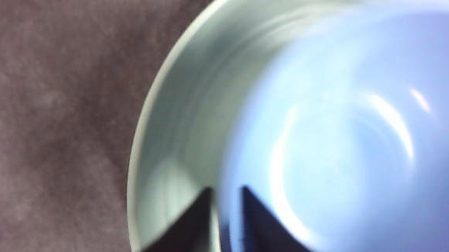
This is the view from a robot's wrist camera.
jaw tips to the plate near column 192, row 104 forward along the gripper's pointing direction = 38 millimeters.
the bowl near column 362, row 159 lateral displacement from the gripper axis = Right 57 millimeters.
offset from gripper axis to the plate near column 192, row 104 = Left 16 millimeters, up 21 millimeters.
